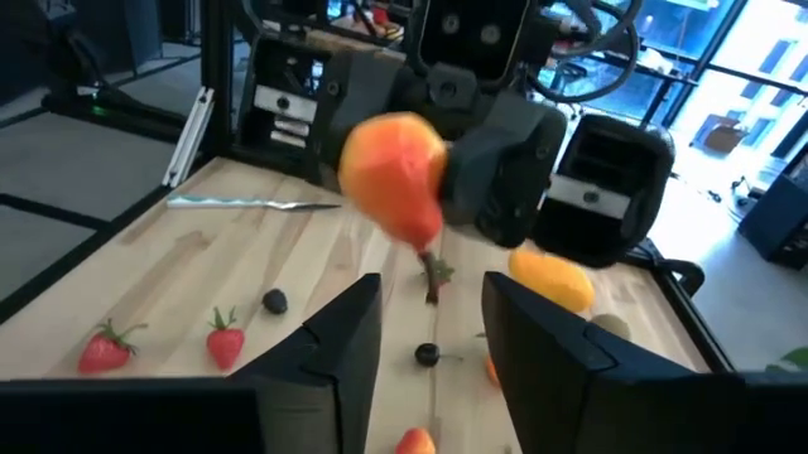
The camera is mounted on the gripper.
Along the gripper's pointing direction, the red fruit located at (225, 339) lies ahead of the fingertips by 20.2 centimetres.
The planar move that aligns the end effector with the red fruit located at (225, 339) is 16.4 centimetres left and 16.3 centimetres down.
